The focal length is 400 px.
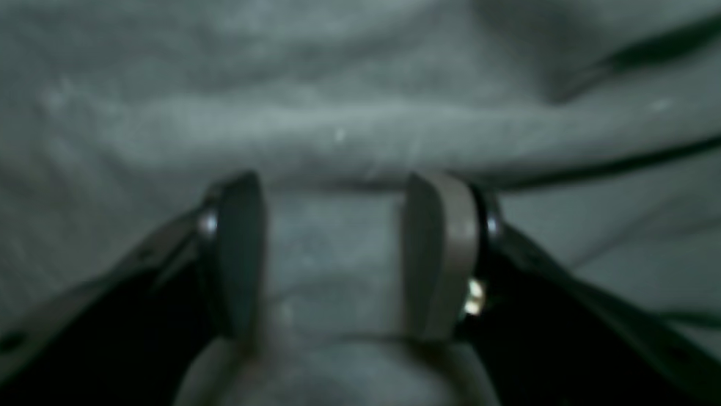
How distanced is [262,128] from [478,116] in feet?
0.221

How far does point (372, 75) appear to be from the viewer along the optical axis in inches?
5.24

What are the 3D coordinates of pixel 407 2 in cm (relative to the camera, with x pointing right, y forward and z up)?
(1.5, 13.2, 6.4)

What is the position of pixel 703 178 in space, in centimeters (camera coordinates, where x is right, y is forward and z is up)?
(10.3, 12.5, 0.7)

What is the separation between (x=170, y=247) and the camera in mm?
80

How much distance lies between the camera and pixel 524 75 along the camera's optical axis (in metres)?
0.128

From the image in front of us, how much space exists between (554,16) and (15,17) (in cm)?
18.2

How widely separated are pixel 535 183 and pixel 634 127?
0.032 meters

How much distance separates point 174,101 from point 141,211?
0.040m

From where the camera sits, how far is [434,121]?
0.122 metres

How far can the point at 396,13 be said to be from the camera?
5.20 inches

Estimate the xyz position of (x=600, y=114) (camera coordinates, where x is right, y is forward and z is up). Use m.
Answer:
(0.071, 0.123, 0.026)

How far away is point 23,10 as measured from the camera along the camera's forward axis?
13.6cm

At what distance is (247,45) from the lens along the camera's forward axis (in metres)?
0.134

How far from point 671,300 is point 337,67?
0.128 m

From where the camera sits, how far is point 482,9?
0.132m

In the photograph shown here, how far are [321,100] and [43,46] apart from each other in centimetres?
10.3

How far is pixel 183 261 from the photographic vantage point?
0.257ft
